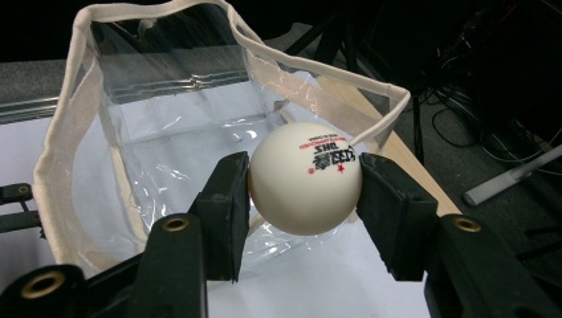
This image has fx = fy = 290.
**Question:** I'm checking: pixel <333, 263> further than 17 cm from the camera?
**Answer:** yes

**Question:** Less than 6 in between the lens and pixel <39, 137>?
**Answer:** no

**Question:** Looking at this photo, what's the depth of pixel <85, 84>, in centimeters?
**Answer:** 20 cm

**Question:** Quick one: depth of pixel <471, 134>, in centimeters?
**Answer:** 153 cm

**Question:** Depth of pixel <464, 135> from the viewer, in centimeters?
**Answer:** 151 cm

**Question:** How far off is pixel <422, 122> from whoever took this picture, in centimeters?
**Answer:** 150 cm

